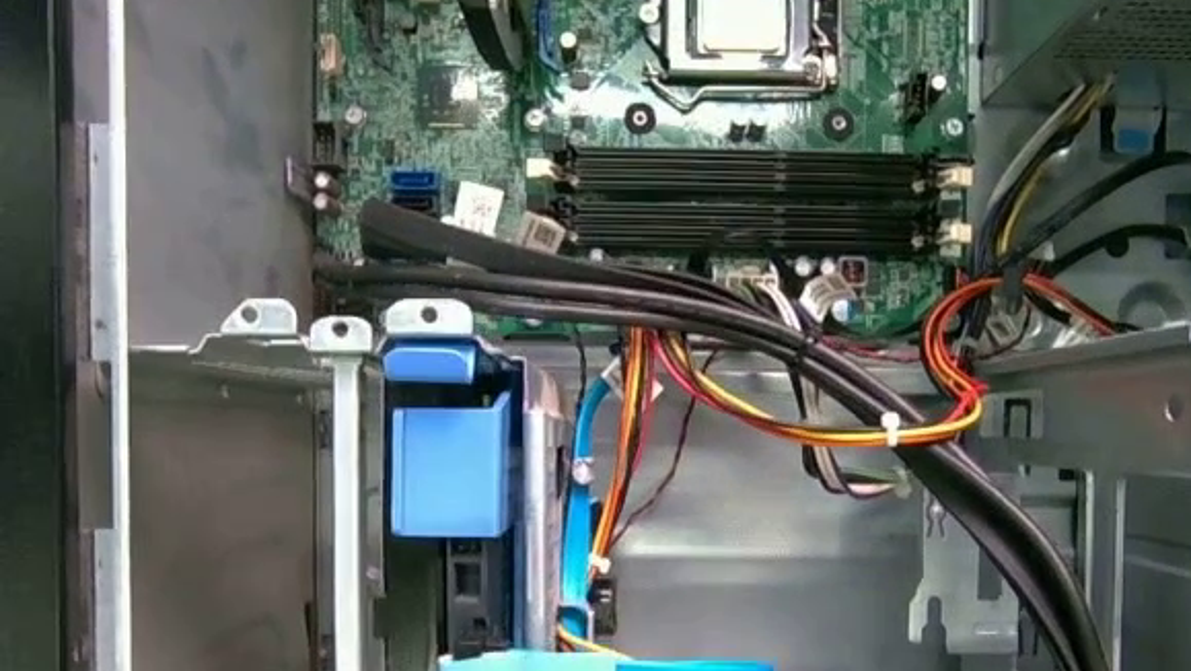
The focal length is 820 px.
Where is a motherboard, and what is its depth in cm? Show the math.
Pixel: (743, 118)
Edge pixels: (315, 145), (967, 145)
Size in the image = 967 − 315 = 652 px
True size ≈ 24.2 cm
Depth = focal length × true size / size in the image = 820 × 24.2 / 652 = 30.4 cm
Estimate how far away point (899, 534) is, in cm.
32.6
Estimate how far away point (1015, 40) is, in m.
0.29
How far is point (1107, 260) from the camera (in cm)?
31.9
